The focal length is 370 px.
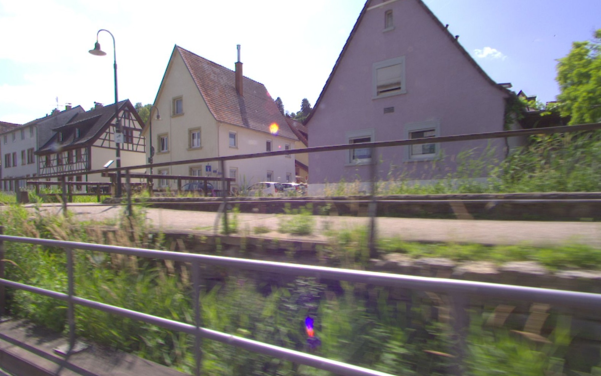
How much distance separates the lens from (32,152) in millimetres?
45733

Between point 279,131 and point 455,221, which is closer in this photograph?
point 455,221

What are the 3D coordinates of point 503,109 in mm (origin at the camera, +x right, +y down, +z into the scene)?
(7571, -2797, 14434)

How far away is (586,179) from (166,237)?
8.40 metres

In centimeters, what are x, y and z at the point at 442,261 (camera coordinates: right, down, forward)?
(128, 64, 342)

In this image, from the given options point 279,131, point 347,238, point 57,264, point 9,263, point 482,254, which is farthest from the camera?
point 279,131

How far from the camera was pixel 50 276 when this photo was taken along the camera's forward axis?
4.92 metres

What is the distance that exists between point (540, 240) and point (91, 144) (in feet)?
137

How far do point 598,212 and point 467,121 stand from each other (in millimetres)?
10652

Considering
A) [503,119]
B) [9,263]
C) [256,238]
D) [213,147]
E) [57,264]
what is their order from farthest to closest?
1. [213,147]
2. [503,119]
3. [57,264]
4. [9,263]
5. [256,238]

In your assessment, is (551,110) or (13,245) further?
(551,110)

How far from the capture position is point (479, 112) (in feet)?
48.9

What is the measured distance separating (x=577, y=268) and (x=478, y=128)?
13.1 m

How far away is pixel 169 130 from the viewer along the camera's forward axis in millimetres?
30224

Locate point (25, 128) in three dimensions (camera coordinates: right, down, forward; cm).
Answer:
(-3504, -722, 4669)

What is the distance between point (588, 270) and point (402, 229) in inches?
80.5

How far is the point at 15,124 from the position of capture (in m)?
55.8

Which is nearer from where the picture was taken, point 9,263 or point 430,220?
point 9,263

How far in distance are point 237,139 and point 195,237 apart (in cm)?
2548

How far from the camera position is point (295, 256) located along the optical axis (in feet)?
13.0

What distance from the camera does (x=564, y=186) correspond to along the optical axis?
836 centimetres

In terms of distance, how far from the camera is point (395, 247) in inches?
148

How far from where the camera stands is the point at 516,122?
17.1 metres
